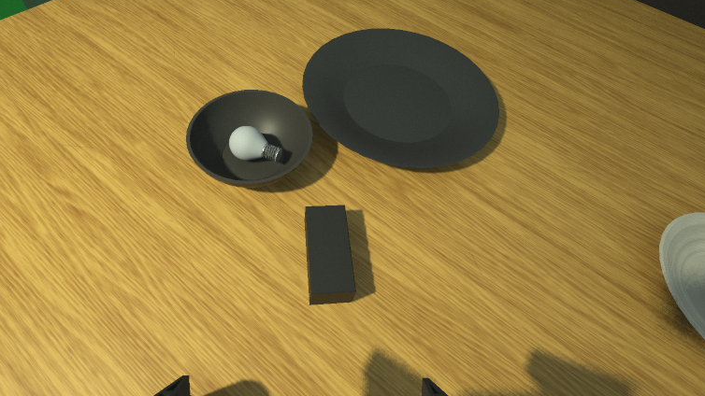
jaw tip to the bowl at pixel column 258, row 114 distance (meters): 0.277
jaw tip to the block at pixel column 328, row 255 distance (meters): 0.143
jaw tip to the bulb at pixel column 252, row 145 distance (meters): 0.226
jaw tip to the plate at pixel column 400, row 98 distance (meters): 0.335
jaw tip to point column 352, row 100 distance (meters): 0.317
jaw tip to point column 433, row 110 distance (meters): 0.334
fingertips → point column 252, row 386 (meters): 0.132
